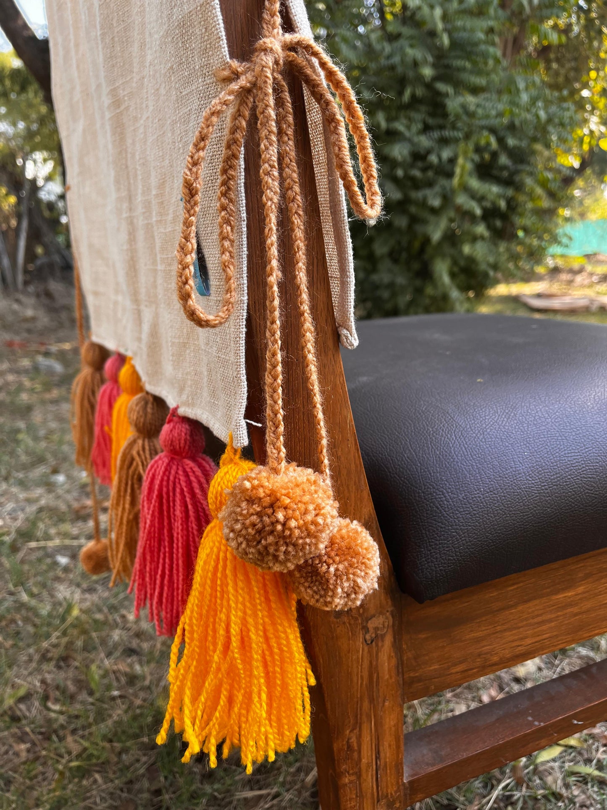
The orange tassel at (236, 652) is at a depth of 0.30 meters.
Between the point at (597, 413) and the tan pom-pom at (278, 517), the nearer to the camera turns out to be the tan pom-pom at (278, 517).
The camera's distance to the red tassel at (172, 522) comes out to 0.38 meters.
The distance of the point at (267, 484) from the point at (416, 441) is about 0.11 meters.
